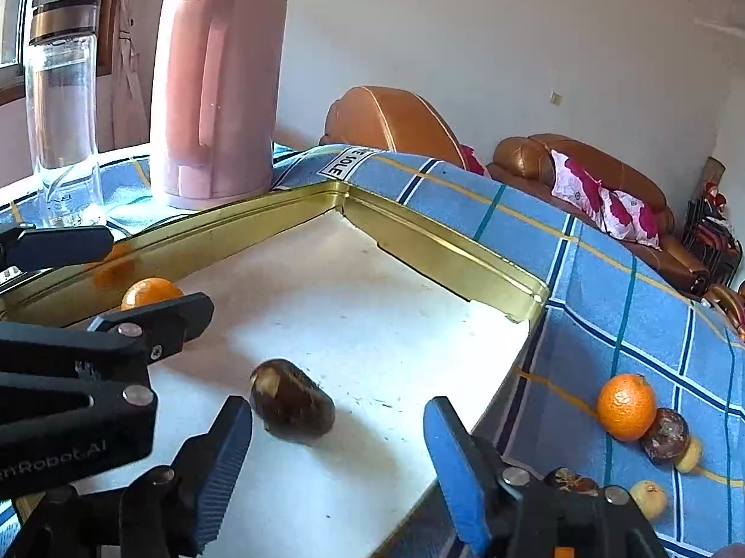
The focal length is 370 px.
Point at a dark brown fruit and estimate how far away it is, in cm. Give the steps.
Pixel: (296, 410)
Edge pixels: (254, 370), (321, 436)
Apparent size = √((321 - 254)² + (436 - 370)²) = 94 px
Physical size ≈ 4.0 cm
Depth = focal length · physical size / apparent size = 370 · 4.0 / 94 = 15.7 cm
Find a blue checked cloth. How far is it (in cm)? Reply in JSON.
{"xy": [614, 316], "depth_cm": 24.5}
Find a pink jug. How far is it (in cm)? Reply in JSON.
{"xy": [220, 29], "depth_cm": 21.5}
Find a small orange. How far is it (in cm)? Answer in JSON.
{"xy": [627, 400], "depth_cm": 17.0}
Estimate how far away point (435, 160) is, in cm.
35.7
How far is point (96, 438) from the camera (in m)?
0.06
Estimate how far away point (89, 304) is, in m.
0.18
